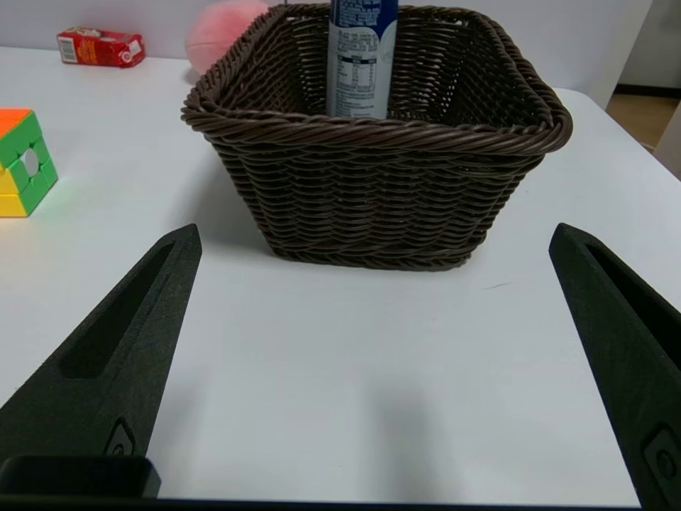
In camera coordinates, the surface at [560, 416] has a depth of 22.4 centimetres.
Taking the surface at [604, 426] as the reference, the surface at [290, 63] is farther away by 19.3 centimetres.
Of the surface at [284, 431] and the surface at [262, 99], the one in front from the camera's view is the surface at [284, 431].
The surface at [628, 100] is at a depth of 273.7 centimetres.
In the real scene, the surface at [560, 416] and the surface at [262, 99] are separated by 26.8 centimetres, point to point.
